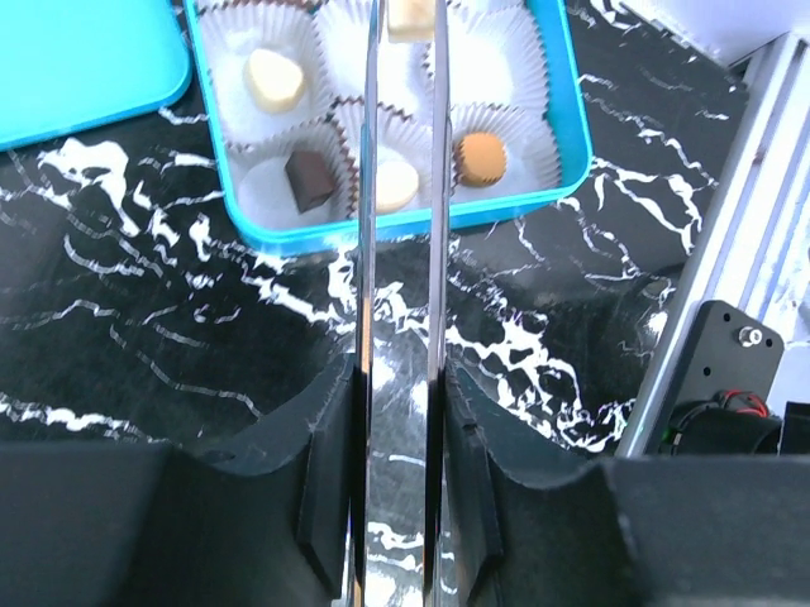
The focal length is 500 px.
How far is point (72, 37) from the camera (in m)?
0.250
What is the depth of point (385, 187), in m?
0.271
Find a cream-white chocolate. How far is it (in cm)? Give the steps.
Position in the image: (274, 76)
Opposite edges: (244, 68), (301, 97)
Apparent span = sqrt((301 - 244)^2 + (97 - 68)^2) = 64 px
Actual span: about 3.2 cm
Distance from the camera = focal length * actual span / apparent span = 500 * 3.2 / 64 = 25.0 cm
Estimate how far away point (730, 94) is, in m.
0.352
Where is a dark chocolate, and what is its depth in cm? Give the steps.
Position in the image: (310, 177)
Opposite edges: (302, 151), (319, 204)
Apparent span = sqrt((319 - 302)^2 + (204 - 151)^2) = 56 px
Actual span: about 2.8 cm
Distance from the camera = focal length * actual span / apparent span = 500 * 2.8 / 56 = 25.0 cm
